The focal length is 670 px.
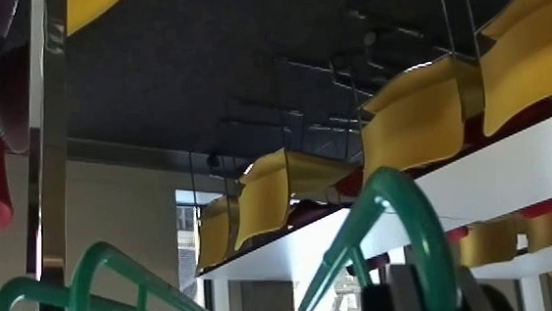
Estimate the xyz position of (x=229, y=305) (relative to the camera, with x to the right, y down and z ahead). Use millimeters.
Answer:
(-296, 971, 4267)

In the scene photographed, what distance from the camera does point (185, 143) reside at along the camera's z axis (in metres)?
3.829

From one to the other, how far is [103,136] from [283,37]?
1.357 meters

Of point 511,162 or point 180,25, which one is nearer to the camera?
point 511,162

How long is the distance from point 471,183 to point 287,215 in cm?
79.0

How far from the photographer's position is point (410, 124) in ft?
7.297

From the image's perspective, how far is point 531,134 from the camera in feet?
6.605

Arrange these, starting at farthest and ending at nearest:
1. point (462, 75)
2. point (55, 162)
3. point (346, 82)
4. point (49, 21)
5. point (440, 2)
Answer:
point (346, 82) → point (440, 2) → point (462, 75) → point (49, 21) → point (55, 162)

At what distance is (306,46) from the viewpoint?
2877mm

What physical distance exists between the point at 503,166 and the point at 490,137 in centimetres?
25.0

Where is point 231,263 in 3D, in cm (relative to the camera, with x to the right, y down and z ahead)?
(-22.7, 56.2, 345.1)

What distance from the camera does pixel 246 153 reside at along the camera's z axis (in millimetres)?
3989

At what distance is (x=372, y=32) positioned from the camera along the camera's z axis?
2793 millimetres

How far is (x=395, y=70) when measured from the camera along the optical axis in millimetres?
3131

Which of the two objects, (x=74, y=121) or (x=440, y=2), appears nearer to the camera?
(x=440, y=2)

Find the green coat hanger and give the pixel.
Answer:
[426, 233]

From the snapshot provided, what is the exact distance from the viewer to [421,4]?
8.595ft

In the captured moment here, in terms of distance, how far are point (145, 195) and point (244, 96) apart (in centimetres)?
114.3
